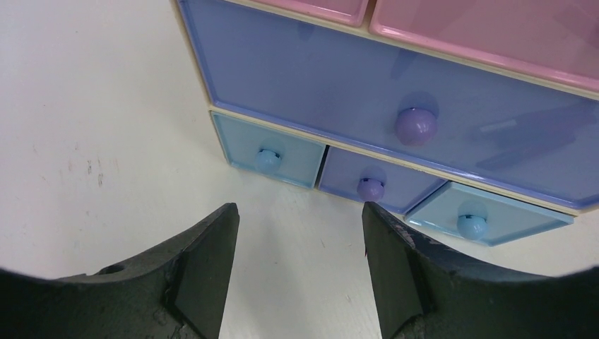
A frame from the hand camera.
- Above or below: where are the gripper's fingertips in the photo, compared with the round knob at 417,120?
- The gripper's fingertips appear below the round knob at 417,120 in the photo.
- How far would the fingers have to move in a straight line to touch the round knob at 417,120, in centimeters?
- roughly 6.9 cm
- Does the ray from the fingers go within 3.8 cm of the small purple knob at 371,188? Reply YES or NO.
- NO.
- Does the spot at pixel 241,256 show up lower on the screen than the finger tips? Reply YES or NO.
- YES.
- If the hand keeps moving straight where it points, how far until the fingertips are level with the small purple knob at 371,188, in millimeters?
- 45 mm ahead.
